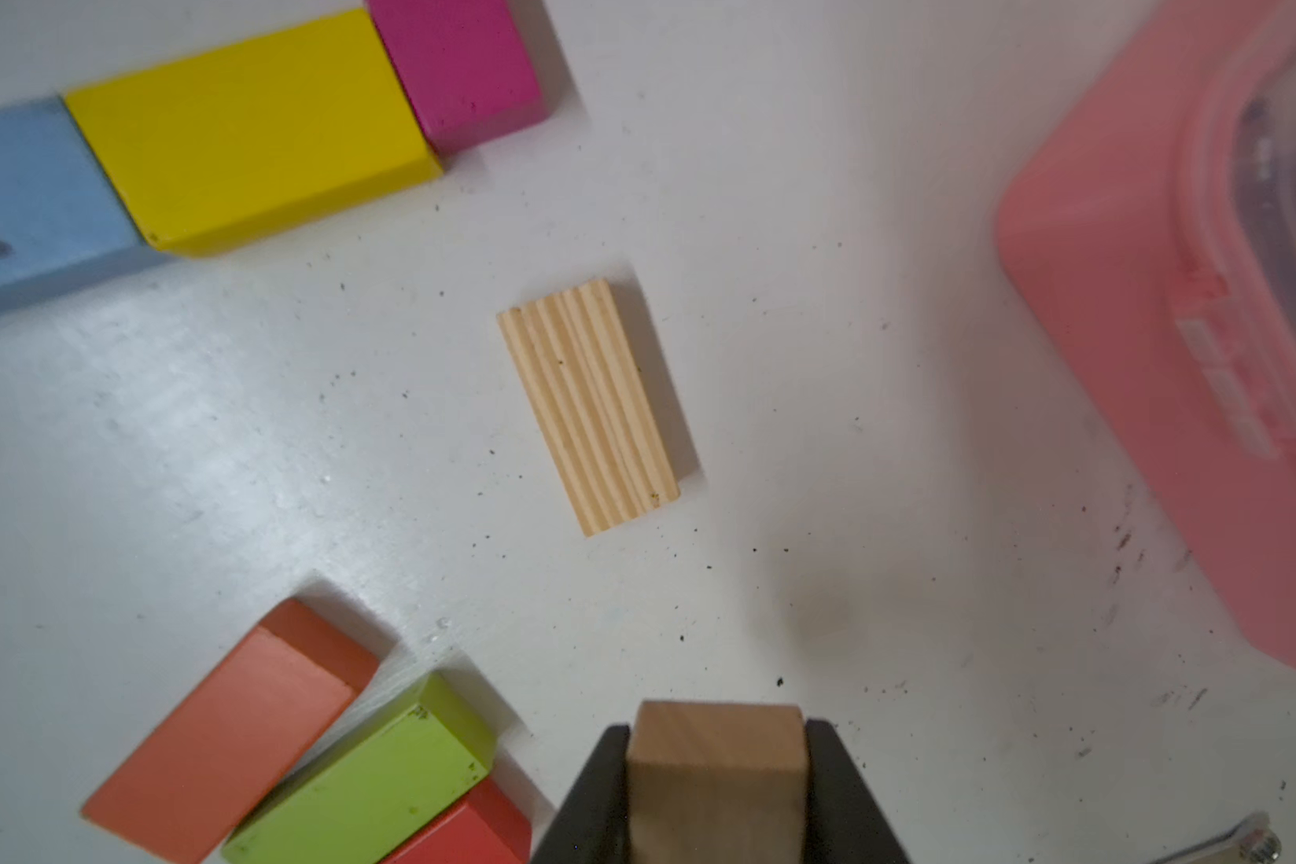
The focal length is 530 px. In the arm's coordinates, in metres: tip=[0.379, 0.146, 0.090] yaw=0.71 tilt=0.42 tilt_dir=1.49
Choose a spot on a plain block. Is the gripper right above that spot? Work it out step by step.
Plain block: pixel (718, 812)
Going straight down, the gripper lands at: (712, 758)
Offset right in the image ≈ -0.004 m
Offset up in the image ≈ 0.002 m
Image right, in the arm's axes = (cos(yaw), sin(yaw)) = (cos(0.71), sin(0.71)) = (0.758, 0.652)
Image up, in the arm's axes = (-sin(yaw), cos(yaw)) = (-0.652, 0.758)
Move = offset right · image right + offset up · image up = -0.004 · (0.758, 0.652) + 0.002 · (-0.652, 0.758) = (-0.004, -0.001) m
Goal = tip + move = (0.379, 0.146) + (-0.004, -0.001) = (0.375, 0.145) m
Distance to move = √((-0.004)² + (-0.001)²) = 0.004 m
Lined up (within 0.02 m)? 0.004 < 0.02, so yes
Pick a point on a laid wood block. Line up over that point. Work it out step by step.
Laid wood block: pixel (590, 407)
Going straight down, the gripper lands at: (712, 758)
Offset right in the image ≈ -0.013 m
Offset up in the image ≈ 0.054 m
Image right, in the arm's axes = (cos(yaw), sin(yaw)) = (cos(0.71), sin(0.71)) = (0.758, 0.652)
Image up, in the arm's axes = (-sin(yaw), cos(yaw)) = (-0.652, 0.758)
Move = offset right · image right + offset up · image up = -0.013 · (0.758, 0.652) + 0.054 · (-0.652, 0.758) = (-0.045, 0.032) m
Goal = tip + move = (0.379, 0.146) + (-0.045, 0.032) = (0.334, 0.178) m
Distance to move = √((-0.045)² + 0.032²) = 0.055 m
Lined up before moving (within 0.02 m)? 0.055 ≥ 0.02, so no
